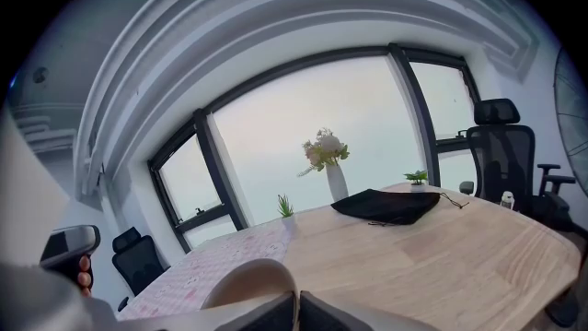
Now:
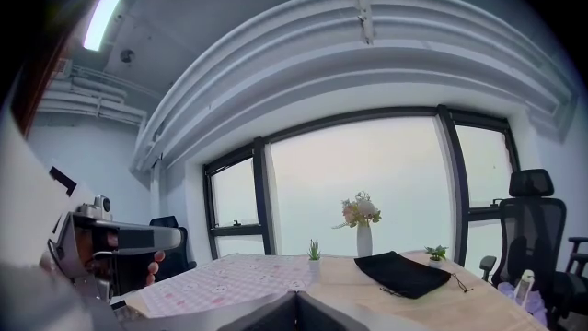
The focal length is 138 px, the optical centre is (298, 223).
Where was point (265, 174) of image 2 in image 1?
[214, 148]
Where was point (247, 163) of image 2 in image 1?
[191, 142]
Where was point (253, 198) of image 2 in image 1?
[209, 178]
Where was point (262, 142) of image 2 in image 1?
[203, 114]
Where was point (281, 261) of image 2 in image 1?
[253, 231]
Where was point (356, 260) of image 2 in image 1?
[333, 205]
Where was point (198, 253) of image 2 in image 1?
[171, 257]
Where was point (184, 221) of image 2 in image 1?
[146, 229]
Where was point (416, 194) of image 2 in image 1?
[379, 133]
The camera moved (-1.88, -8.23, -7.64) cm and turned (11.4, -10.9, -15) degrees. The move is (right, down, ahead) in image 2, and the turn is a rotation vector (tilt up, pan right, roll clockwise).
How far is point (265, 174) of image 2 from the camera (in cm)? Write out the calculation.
Match in image 1: (214, 148)
Lens distortion: too large to triangulate
Estimated depth ≈ 126.9 cm
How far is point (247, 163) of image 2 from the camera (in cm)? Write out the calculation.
Match in image 1: (191, 142)
Lens distortion: too large to triangulate
Estimated depth ≈ 136.9 cm
